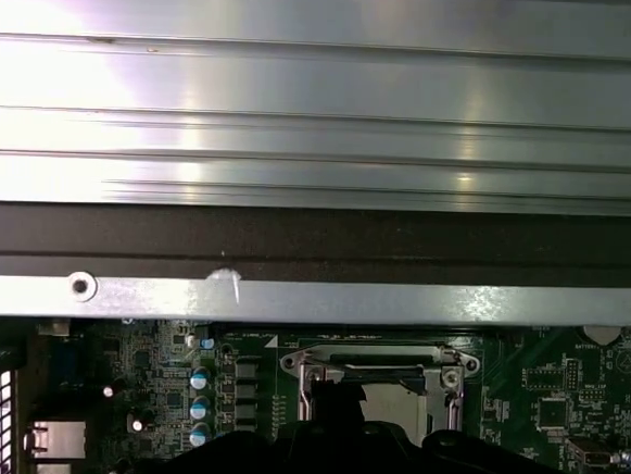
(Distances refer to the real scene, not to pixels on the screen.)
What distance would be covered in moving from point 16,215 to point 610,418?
27.9 centimetres

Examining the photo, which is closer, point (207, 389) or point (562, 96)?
point (207, 389)

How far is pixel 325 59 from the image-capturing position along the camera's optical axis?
9.27 inches

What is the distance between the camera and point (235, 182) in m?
0.247

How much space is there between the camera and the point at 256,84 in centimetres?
23.7

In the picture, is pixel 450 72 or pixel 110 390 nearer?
pixel 110 390

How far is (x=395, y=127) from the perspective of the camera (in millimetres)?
244

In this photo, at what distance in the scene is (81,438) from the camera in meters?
0.187

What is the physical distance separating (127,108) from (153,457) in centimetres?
18.7

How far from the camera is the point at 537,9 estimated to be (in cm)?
23.5

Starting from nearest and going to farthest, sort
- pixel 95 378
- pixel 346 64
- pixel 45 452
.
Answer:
1. pixel 45 452
2. pixel 95 378
3. pixel 346 64

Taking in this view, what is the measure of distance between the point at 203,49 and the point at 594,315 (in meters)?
0.226

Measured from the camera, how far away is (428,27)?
0.235 meters

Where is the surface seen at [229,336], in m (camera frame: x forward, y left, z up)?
(0.218, 0.044, -0.050)

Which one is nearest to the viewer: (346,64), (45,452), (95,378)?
(45,452)

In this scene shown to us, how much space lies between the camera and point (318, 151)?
24.5cm

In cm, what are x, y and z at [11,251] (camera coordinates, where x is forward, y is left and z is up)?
(6.7, 4.8, -0.2)

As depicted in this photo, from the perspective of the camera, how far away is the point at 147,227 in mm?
67

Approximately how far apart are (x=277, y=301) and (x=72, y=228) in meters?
0.034

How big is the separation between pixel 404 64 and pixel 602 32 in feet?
0.364

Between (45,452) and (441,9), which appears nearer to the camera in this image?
(45,452)

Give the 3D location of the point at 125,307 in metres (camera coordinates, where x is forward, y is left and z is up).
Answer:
(0.068, 0.031, -0.011)

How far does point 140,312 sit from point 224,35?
0.669ft
